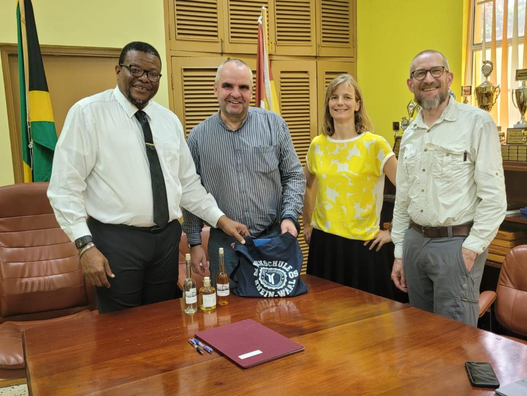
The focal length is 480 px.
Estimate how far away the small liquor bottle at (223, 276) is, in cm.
179.7
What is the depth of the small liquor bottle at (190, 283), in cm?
173.4
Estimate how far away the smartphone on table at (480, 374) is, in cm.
119.3
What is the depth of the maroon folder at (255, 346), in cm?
142.6
